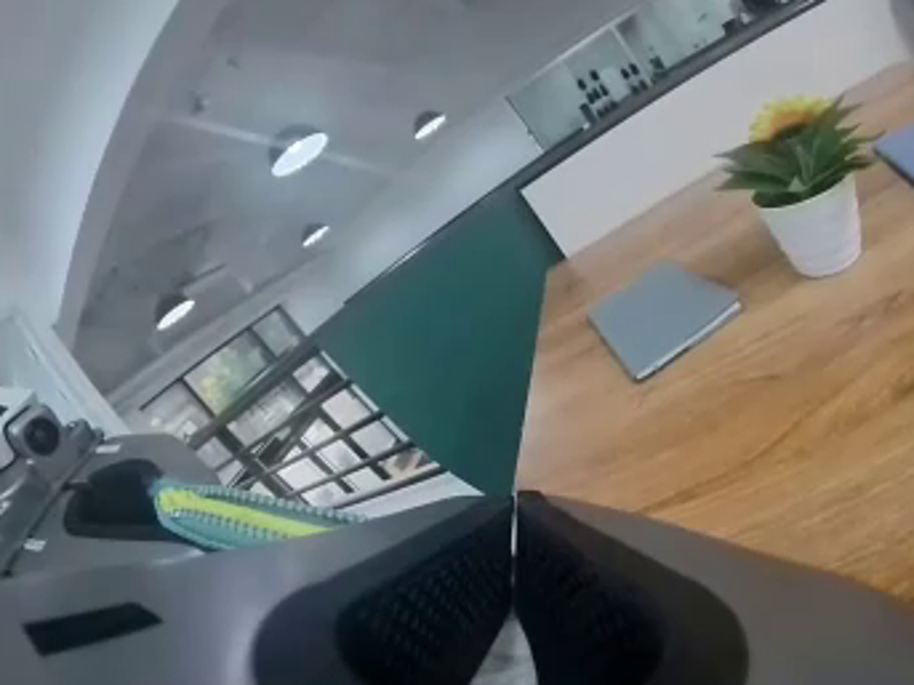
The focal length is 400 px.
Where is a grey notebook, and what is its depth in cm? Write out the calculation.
Position in the image: (664, 310)
Opposite edges: (611, 347), (707, 283)
Size in pixels = √((707 - 611)² + (347 - 283)²) = 115 px
Physical size ≈ 14.7 cm
Depth = focal length × physical size / size in pixels = 400 × 14.7 / 115 = 51.1 cm
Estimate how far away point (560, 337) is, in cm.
65.6
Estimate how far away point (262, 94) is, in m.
3.18
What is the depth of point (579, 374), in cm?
52.6
